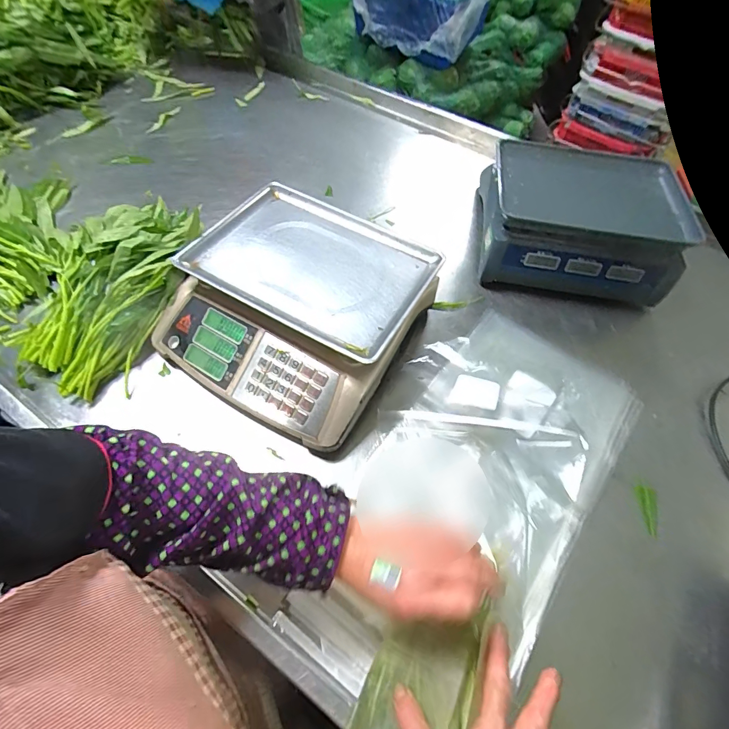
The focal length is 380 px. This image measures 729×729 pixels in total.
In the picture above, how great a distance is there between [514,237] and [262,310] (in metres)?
0.44

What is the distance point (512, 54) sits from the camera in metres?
2.06

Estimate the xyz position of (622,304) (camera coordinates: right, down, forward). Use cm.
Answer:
(47.2, -11.0, 69.1)

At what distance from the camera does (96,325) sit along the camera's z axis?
1.775ft

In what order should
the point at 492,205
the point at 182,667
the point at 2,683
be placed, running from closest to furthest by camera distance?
the point at 2,683
the point at 182,667
the point at 492,205

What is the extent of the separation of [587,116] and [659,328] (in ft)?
4.85

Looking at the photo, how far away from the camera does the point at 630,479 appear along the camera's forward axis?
0.53m

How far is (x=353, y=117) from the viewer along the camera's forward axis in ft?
3.18

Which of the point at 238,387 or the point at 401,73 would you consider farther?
the point at 401,73

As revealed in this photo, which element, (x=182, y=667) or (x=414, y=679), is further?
(x=414, y=679)

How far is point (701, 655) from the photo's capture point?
0.44 metres

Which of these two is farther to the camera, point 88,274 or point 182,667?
point 88,274

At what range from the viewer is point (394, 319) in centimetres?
51.2

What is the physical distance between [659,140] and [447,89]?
94.2cm

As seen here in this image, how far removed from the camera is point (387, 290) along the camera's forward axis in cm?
54.9

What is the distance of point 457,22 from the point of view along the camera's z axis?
154.1cm

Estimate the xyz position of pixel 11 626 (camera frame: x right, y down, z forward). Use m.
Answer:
(-0.160, 0.119, 0.172)

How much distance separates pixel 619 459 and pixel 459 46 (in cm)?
186.2

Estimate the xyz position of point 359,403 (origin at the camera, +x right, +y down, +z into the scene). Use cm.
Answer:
(-0.7, 5.2, 50.6)

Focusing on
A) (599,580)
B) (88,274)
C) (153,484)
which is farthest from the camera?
(88,274)

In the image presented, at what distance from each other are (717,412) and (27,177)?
4.400 feet

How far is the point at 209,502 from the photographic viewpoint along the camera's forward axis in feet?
1.02

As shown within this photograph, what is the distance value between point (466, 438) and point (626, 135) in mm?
1862
